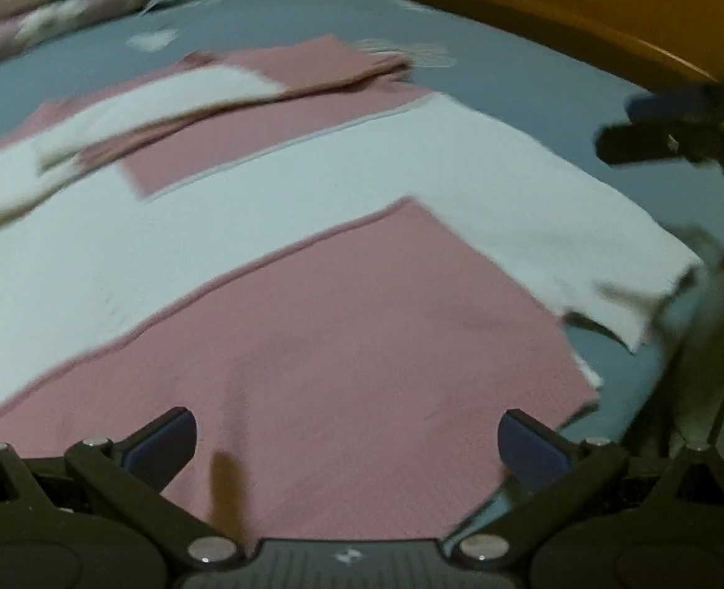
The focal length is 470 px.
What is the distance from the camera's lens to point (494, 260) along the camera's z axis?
0.819ft

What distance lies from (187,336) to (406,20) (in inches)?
27.01

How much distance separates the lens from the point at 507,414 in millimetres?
131

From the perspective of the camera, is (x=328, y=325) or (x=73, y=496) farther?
(x=328, y=325)

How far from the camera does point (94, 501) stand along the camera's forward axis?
73 mm

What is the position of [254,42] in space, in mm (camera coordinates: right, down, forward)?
(-140, -335, 540)

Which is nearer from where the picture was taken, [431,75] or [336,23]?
[431,75]

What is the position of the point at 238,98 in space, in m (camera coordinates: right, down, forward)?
(-0.103, -0.166, 0.358)

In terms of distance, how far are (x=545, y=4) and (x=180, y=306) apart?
0.733 m

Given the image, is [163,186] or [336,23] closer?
[163,186]

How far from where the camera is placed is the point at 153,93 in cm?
36.7

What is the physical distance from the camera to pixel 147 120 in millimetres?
328

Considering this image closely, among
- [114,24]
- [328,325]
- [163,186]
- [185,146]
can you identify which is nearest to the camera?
[328,325]

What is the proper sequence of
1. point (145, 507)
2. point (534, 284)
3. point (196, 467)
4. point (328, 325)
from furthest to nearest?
point (534, 284) > point (328, 325) > point (196, 467) > point (145, 507)

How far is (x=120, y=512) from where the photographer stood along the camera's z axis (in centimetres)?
6.5

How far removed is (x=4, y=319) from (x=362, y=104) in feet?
1.047

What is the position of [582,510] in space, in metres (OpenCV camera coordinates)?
(0.040, 0.038, 0.070)

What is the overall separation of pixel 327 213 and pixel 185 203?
8.9 cm

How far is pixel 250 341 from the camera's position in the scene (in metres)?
0.199

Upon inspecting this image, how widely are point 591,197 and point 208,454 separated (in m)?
0.294

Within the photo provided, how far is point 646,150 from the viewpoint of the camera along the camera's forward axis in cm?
15.7

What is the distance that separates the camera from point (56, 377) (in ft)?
0.570

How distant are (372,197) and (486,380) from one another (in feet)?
0.451
